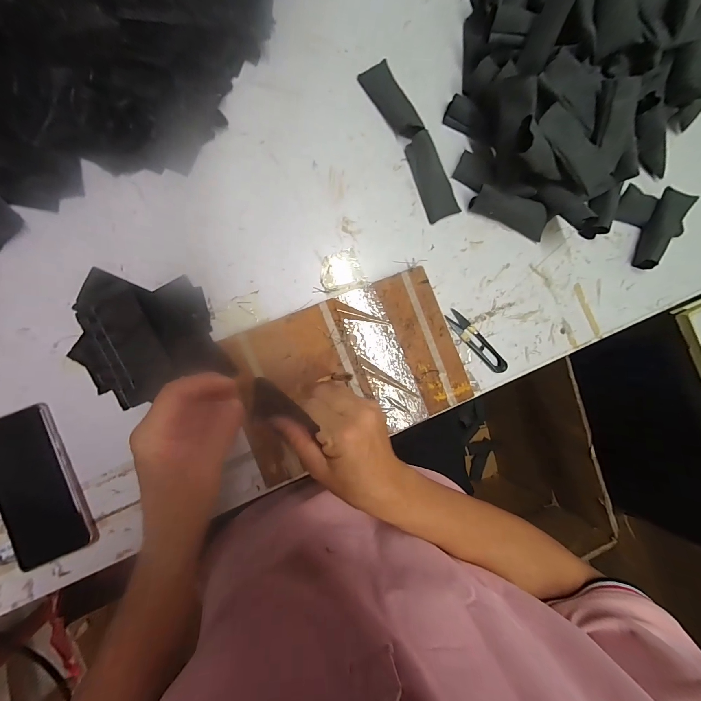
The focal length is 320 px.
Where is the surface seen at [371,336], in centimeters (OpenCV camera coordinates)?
(2.5, -1.7, 39.3)

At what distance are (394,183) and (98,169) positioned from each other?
1.160 ft

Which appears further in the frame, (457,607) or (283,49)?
(283,49)

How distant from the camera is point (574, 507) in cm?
82.0

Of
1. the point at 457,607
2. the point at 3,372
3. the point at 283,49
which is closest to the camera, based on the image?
the point at 457,607

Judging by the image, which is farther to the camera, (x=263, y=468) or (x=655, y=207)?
(x=655, y=207)

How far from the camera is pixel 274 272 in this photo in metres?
0.397

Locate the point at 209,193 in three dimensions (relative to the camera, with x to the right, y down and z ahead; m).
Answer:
(-0.171, -0.190, 0.394)

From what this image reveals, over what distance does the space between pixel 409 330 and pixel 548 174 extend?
0.811 ft

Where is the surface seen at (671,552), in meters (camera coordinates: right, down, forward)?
(0.669, 0.421, 0.677)

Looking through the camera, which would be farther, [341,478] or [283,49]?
[283,49]

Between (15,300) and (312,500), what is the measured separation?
1.314ft

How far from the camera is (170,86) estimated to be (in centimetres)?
37.0

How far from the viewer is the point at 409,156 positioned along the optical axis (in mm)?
419

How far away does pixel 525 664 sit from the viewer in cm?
18.5

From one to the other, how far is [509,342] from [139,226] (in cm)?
48.1

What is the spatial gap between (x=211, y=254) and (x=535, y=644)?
449mm

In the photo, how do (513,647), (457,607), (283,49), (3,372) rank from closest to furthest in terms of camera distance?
(513,647)
(457,607)
(3,372)
(283,49)

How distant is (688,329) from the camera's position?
1.498 feet

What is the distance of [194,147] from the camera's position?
1.283 ft

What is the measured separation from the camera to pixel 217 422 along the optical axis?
0.738 feet

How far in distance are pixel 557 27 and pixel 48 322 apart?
65.0 centimetres

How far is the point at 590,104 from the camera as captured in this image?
1.217ft
